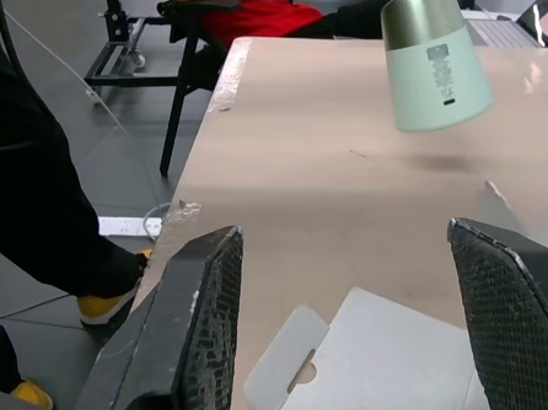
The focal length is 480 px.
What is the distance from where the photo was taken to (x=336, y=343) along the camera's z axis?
0.891ft

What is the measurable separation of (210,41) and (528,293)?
1.323 meters

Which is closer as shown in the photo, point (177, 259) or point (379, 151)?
point (177, 259)

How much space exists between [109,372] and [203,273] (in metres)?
0.019

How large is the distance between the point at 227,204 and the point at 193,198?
0.094 feet

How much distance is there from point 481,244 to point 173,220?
29.8cm

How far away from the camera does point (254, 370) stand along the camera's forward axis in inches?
10.20

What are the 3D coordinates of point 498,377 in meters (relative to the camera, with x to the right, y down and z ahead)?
(0.038, 0.029, 0.079)

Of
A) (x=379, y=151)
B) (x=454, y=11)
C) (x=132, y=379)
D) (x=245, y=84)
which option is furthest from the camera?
(x=245, y=84)

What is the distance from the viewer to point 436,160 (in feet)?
1.380

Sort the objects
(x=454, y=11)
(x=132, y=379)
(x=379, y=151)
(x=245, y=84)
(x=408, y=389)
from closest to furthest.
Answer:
(x=132, y=379), (x=408, y=389), (x=454, y=11), (x=379, y=151), (x=245, y=84)

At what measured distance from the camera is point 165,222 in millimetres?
360

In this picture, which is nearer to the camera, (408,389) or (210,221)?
(408,389)

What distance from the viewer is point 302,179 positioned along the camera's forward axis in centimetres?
40.1

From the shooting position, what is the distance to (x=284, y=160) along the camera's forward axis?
0.426 metres

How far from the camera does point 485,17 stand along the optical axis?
1.105 meters

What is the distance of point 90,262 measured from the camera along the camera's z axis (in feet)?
3.253

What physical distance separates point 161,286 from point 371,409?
0.200 meters

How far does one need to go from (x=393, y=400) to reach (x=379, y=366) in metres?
0.020

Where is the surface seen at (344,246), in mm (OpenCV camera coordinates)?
(50, 29, 336)

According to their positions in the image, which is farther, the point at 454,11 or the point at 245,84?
the point at 245,84

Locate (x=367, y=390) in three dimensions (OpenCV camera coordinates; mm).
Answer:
(49, 96, 248)

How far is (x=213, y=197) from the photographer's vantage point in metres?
0.384
